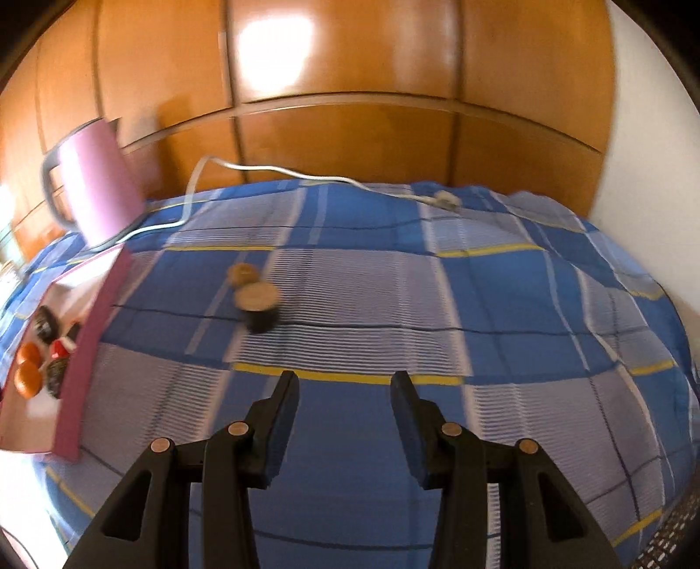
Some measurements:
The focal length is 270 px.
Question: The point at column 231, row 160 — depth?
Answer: 43.2 cm

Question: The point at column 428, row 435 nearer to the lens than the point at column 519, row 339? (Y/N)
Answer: Y

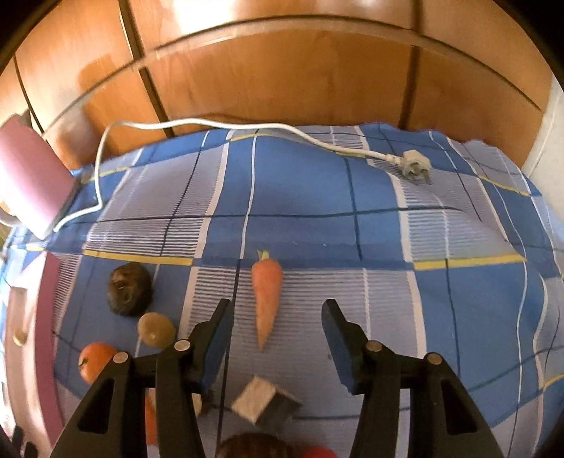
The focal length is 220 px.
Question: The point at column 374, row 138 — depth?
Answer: 24.2 cm

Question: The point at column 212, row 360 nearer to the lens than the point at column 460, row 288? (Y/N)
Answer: Y

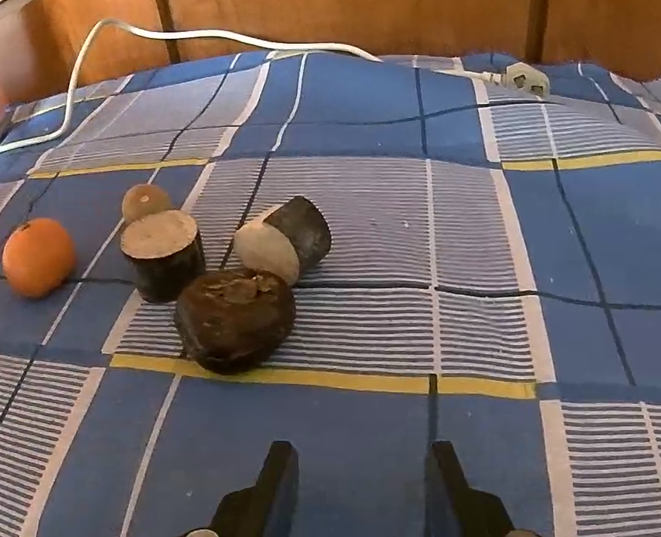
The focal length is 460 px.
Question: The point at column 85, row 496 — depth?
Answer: 12.4 cm

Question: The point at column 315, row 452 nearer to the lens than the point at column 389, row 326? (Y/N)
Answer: Y

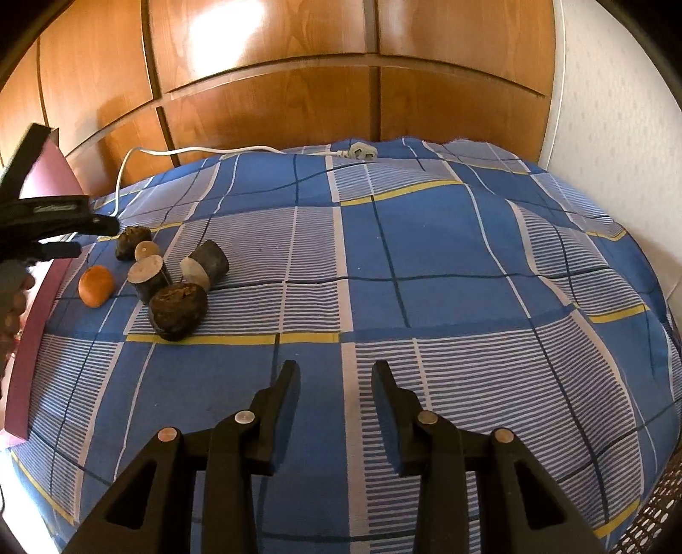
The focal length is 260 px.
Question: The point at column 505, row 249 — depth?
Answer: 19.6 cm

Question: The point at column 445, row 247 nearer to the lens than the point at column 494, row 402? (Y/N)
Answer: N

